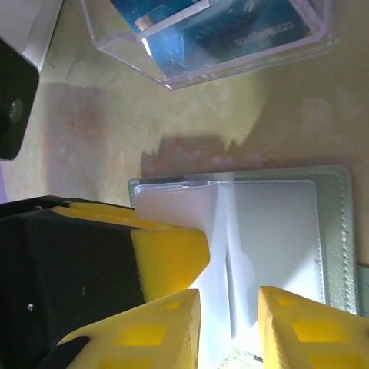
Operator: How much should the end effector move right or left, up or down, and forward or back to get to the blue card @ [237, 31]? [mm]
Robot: 4 to the right, 78 up and 71 forward
